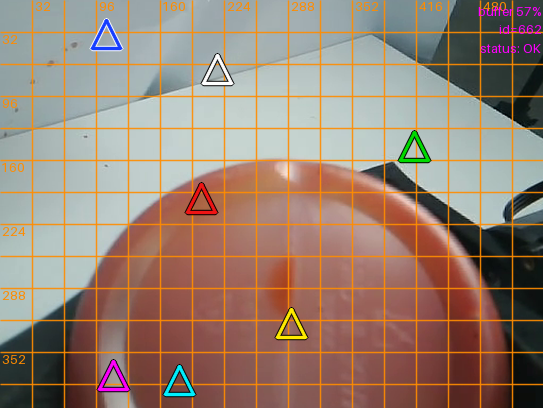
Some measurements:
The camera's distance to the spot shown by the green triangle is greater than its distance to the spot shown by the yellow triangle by 59.5 centimeters.
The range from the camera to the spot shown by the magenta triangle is 7.9 centimeters.
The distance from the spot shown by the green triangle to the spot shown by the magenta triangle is 64.5 centimeters.
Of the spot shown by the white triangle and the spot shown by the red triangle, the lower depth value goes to the spot shown by the red triangle.
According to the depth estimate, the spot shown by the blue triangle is 53.5 centimeters from the camera.
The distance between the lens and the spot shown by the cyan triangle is 7.8 centimeters.
